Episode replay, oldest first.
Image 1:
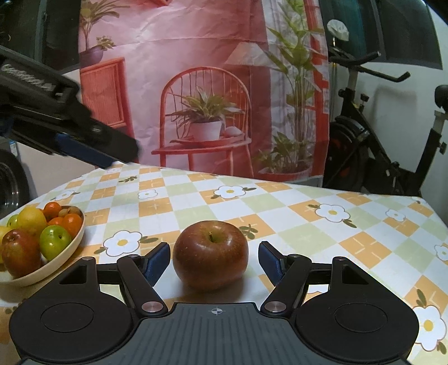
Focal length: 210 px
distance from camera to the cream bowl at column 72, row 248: 201 mm.
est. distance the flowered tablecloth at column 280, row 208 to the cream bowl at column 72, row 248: 291 mm.
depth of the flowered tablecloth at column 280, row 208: 304 mm.
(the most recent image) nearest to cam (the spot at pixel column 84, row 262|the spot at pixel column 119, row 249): The spot at pixel column 84, row 262.
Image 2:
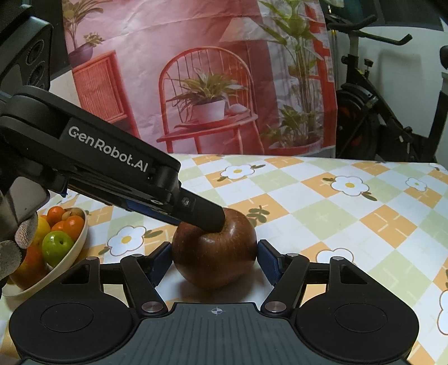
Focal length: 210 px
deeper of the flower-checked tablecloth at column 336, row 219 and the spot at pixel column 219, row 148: The spot at pixel column 219, row 148.
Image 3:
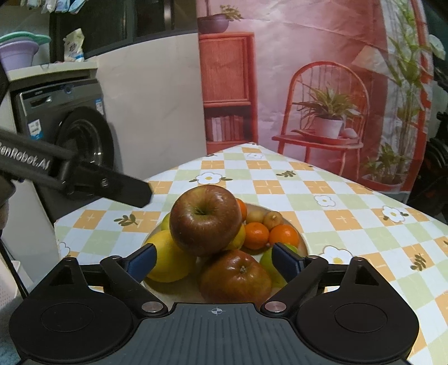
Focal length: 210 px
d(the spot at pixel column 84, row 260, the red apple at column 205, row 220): 205 mm.
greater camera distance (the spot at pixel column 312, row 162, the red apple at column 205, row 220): The spot at pixel column 312, row 162.
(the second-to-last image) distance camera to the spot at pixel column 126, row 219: 280 mm.
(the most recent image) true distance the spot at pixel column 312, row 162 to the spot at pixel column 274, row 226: 723 mm.
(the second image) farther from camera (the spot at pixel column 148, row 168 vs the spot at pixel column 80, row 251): The spot at pixel column 80, row 251.
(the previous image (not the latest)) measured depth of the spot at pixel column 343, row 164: 295 mm.
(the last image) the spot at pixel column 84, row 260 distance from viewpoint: 243 mm.
